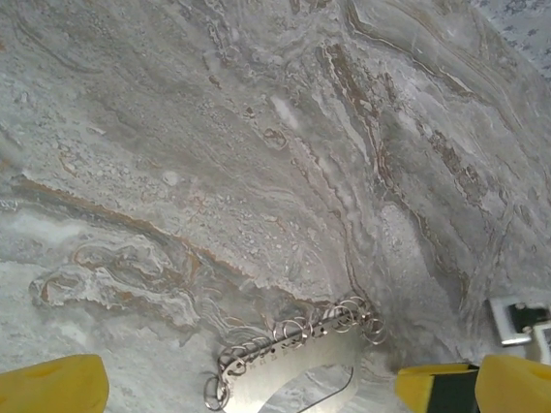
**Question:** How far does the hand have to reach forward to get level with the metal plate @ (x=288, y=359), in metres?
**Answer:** about 0.166 m

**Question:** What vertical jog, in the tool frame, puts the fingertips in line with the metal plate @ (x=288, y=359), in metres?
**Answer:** down 0.154 m

